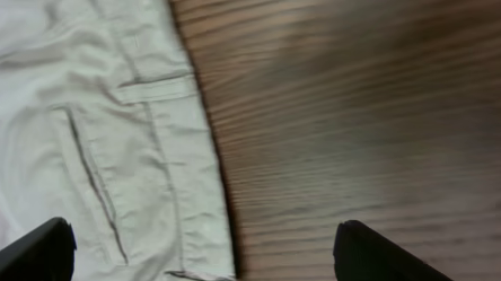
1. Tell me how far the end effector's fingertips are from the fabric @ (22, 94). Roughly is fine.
around 24 centimetres
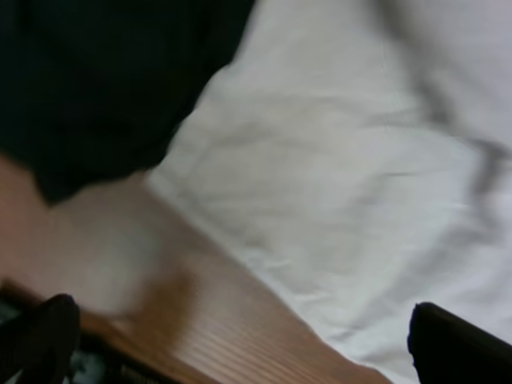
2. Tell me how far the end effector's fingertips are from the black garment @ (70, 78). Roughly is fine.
around 24 centimetres
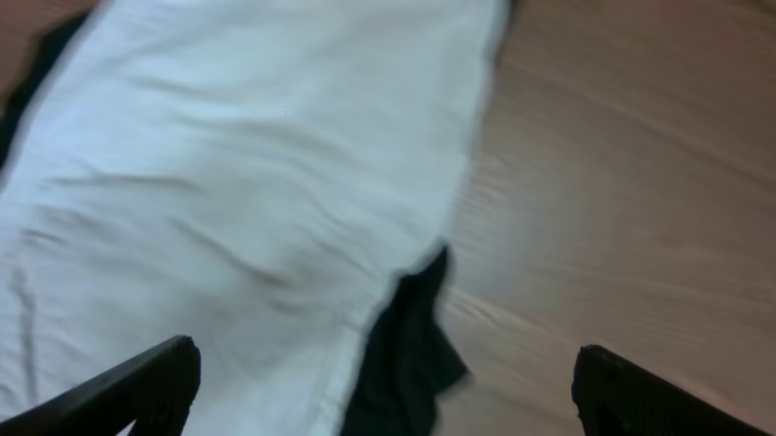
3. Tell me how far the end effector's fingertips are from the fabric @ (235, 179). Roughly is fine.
around 21 centimetres
